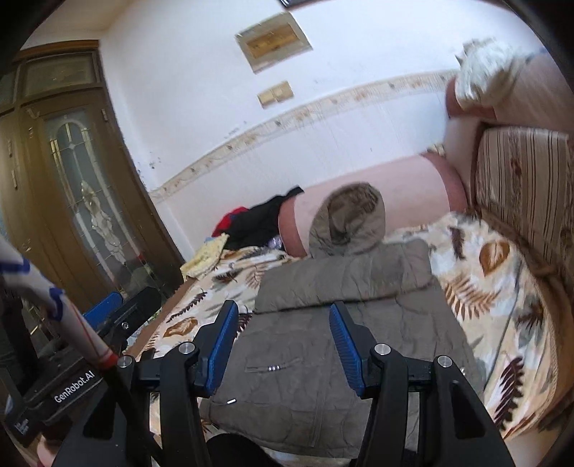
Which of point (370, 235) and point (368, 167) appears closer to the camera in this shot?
point (370, 235)

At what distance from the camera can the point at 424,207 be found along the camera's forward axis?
2.256 feet

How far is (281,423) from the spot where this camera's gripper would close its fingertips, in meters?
0.307

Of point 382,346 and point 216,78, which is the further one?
point 216,78

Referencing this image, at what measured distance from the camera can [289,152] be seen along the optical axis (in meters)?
1.025

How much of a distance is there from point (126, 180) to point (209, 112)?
2.309 ft

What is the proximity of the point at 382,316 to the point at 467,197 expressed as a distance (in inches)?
25.36

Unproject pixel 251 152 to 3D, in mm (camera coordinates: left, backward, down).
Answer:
(169, -1071, -498)

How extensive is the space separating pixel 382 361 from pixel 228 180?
1243 millimetres

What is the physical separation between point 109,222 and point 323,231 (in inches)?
47.51

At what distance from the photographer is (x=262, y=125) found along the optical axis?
3.234 ft

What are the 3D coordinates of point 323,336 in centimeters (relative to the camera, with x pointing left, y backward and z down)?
(-8.5, -44.8, 19.1)

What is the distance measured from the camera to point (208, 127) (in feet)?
3.439

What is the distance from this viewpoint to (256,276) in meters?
0.866

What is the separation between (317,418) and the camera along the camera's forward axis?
27.8cm

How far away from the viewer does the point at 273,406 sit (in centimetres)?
32.7

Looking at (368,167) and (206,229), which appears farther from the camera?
(206,229)

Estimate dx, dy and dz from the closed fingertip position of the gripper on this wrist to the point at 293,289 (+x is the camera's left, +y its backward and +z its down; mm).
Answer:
(-25, -451, 72)

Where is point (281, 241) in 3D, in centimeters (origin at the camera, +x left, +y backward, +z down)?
(1.4, -100.5, -3.2)

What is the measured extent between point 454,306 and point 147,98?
1.834m

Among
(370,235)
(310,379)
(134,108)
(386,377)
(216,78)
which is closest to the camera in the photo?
(386,377)

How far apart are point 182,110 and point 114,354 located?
1.387 metres

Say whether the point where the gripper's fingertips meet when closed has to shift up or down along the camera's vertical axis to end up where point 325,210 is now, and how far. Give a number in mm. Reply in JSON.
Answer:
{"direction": "up", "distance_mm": 163}

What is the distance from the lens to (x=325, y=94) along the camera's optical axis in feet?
2.740

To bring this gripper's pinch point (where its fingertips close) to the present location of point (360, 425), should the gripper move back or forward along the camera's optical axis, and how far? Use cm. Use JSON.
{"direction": "forward", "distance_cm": 10.9}

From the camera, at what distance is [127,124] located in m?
1.102

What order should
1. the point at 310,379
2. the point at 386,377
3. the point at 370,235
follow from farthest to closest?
the point at 370,235 > the point at 310,379 > the point at 386,377
